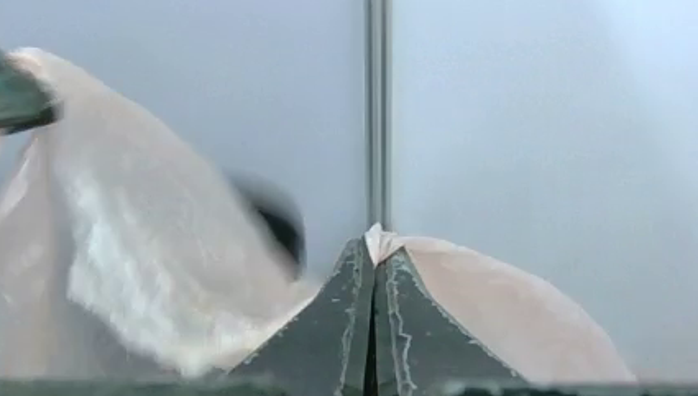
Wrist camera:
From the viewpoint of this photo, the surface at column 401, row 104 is 106.6cm away.
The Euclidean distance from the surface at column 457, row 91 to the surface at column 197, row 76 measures 34.5cm.
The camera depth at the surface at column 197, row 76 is 91.1cm.
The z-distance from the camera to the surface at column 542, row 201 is 88.6cm.
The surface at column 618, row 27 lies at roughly 74.3cm from the camera.
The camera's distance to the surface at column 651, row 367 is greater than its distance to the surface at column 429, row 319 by 71.2cm.
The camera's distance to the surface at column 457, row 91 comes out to 96.3cm.
